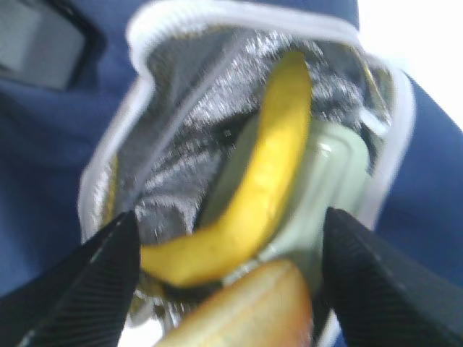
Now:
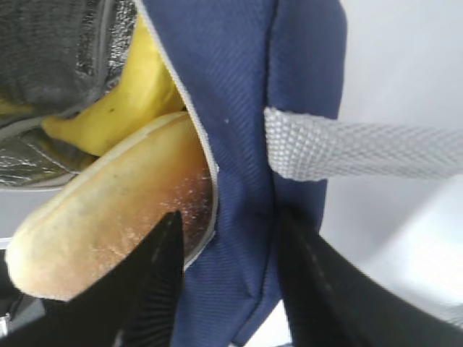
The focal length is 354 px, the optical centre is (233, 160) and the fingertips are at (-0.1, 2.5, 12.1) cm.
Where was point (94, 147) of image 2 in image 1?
[182, 280]
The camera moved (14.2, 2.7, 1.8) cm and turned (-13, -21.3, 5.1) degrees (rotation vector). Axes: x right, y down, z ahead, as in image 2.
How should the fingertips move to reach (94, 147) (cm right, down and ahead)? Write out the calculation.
Match in image 1: (182, 280)
Lens distortion: small
With the camera's turn undone = (182, 280) rotated by (13, 21.3, -5.1) degrees = (322, 194)
Parallax in x = 322 − 94 = 228 px
Pixels from centre = 322 − 233 = 89 px
Depth = (focal length × move right − pixels from centre × move ahead) / parallax = (354 × 14.2 − 89 × 1.8) / 228 = (5026.8 − 160.2) / 228 = 4866.6 / 228 = 21.3 cm
Right of the camera = (x − centre x) × depth / focal length = (94 − 233) × 21.3 / 354 = -8.4 cm
Down from the camera = (y − centre y) × depth / focal length = (147 − 160) × 21.3 / 354 = -0.8 cm
Offset = (right, down, depth) − fingertips = (-8.4, -0.8, 21.3) − (-0.1, 2.5, 12.1) = (-8.3, -3.3, 9.2) cm
If I closed now, would that point be between the fingertips? no
